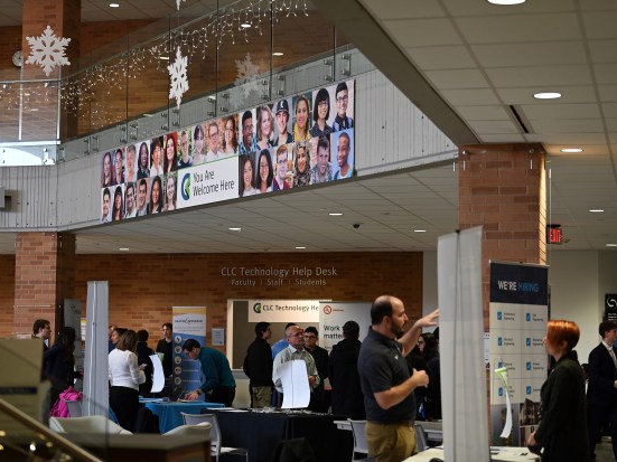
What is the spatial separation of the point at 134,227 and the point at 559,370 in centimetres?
1159

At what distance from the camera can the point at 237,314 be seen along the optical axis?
23190 millimetres

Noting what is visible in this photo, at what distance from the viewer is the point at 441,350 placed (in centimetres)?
594

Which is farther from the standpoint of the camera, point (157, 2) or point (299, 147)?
point (157, 2)

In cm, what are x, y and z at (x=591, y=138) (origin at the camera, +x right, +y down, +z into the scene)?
(239, -79, 940)

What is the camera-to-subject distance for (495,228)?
9.75 meters

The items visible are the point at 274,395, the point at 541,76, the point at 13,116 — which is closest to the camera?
the point at 541,76

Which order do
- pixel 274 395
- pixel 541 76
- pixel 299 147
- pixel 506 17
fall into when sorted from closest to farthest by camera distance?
pixel 506 17 → pixel 541 76 → pixel 299 147 → pixel 274 395

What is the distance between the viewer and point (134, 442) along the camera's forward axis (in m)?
4.26

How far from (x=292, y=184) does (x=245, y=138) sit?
47.7 inches

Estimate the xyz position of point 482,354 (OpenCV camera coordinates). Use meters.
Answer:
(0.90, 0.64, 5.75)

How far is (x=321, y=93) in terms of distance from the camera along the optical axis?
11.8 metres

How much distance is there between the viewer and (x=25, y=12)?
1858cm

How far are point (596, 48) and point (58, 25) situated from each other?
13.4m

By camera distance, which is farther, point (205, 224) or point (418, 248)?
point (418, 248)

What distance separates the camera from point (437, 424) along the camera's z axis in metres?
10.0

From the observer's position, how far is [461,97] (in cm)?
792

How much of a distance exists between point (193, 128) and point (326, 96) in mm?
3204

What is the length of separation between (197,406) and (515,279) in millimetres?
5413

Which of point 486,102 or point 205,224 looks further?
point 205,224

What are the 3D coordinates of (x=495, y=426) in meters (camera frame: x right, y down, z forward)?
(1.42, 1.49, 8.44)

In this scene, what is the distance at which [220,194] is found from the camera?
539 inches

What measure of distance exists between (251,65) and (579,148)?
4.76 m
